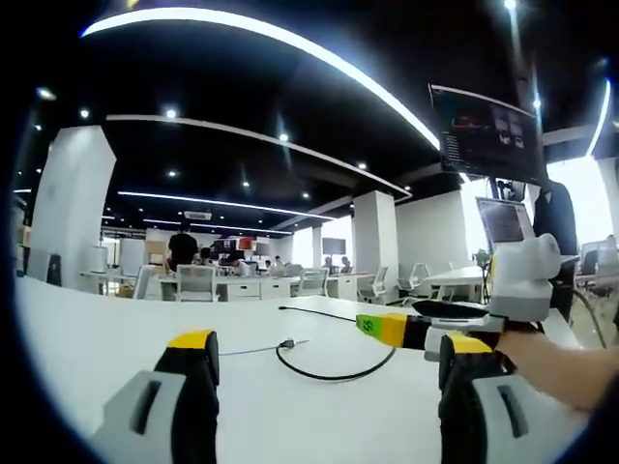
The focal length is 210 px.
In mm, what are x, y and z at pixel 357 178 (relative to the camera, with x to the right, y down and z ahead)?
(757, -1375, 4560)

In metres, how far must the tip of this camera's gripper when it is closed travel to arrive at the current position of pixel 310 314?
0.64

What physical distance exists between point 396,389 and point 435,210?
5.58 meters

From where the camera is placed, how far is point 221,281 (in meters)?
2.12

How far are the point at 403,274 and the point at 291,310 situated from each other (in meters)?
5.37

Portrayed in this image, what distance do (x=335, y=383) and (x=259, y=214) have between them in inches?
247.91

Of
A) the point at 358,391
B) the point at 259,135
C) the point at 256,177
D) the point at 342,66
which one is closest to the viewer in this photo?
the point at 358,391

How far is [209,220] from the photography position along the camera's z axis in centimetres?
585.7

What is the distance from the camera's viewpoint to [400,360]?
30.5 centimetres

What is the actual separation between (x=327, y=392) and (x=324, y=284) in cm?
271.6

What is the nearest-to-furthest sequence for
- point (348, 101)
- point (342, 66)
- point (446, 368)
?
point (446, 368)
point (342, 66)
point (348, 101)

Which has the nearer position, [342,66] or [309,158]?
[342,66]

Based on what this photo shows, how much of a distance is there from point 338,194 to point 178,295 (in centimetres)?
466.3

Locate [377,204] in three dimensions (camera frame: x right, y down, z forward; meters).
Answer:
(1.214, -0.762, 4.538)

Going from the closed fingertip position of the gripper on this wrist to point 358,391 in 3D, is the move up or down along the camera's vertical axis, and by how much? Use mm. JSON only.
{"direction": "down", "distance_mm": 164}

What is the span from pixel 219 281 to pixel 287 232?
467.7 centimetres

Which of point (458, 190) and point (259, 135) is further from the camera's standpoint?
point (458, 190)

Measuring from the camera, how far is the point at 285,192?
5.21 m

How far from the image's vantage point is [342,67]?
132.7 centimetres

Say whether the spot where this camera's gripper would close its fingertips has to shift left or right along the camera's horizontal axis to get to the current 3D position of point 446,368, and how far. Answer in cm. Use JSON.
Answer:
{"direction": "right", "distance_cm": 6.7}

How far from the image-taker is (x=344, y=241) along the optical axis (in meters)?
4.84

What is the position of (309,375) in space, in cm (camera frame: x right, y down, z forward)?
(-2.2, 20.7, 25.6)

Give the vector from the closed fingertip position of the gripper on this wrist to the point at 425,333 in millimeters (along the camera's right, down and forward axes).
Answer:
(84, 27, 14)

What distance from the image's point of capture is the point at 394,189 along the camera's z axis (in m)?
5.04

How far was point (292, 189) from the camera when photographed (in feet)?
16.68

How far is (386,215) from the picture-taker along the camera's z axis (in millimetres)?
4678

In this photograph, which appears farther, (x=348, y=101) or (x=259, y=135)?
(x=259, y=135)
